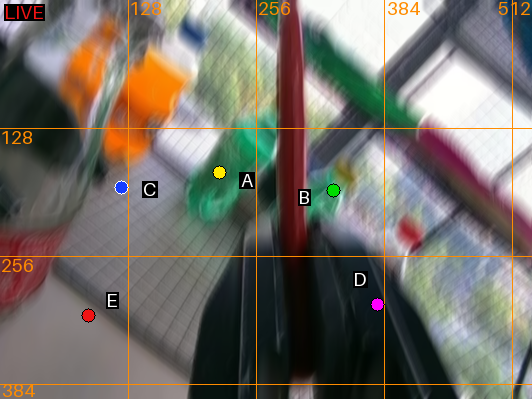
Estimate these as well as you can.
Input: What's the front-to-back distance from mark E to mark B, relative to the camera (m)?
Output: Looks like 0.162 meters.
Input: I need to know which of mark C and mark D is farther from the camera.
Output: Mark C.
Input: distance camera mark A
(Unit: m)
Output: About 0.388 meters.
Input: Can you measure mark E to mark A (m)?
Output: Approximately 0.207 meters.
